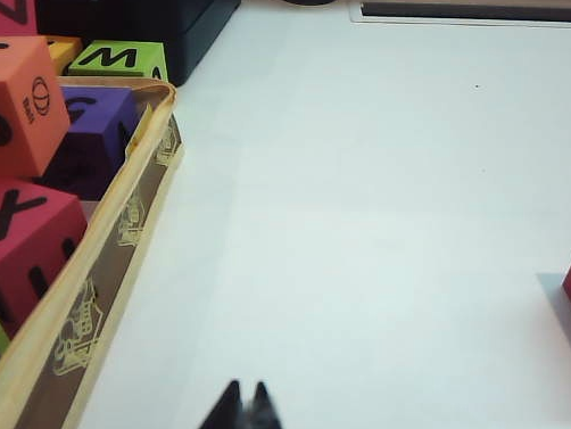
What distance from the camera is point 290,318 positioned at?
25.7 cm

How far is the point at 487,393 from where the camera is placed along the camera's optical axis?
22.6 cm

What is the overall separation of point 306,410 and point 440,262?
0.377ft

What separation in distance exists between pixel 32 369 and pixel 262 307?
0.370 ft

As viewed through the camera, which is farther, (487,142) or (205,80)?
(205,80)

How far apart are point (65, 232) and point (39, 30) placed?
0.777ft

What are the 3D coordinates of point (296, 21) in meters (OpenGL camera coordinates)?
(0.012, 0.215, -0.568)

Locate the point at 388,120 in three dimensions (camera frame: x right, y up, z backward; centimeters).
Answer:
(8.1, 7.5, -40.4)

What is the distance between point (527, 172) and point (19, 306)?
311mm

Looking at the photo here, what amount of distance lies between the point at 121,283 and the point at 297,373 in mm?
101

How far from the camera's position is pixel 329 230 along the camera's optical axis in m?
0.305

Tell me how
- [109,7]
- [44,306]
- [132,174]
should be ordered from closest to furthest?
[44,306] → [132,174] → [109,7]

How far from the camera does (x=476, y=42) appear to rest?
1.726 feet

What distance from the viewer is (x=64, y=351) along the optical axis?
0.211 m

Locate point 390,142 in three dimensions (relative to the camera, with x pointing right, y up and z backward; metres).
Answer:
(0.078, 0.053, -0.378)

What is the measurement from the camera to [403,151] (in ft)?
1.210

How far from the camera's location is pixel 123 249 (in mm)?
269

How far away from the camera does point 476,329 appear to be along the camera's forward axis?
251mm

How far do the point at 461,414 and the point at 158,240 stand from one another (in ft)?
0.591

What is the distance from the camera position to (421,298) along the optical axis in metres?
0.265

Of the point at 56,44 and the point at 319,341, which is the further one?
the point at 56,44

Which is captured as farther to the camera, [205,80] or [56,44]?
[205,80]

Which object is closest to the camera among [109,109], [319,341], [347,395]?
[347,395]
